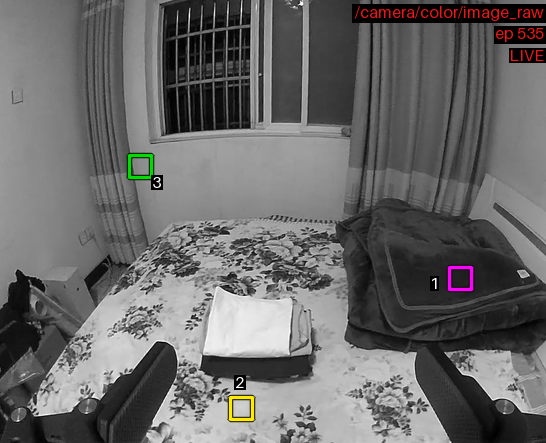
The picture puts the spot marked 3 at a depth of 188 cm.
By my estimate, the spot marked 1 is 74 cm from the camera.
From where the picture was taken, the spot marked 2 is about 67 cm away.
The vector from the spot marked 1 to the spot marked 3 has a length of 199 cm.
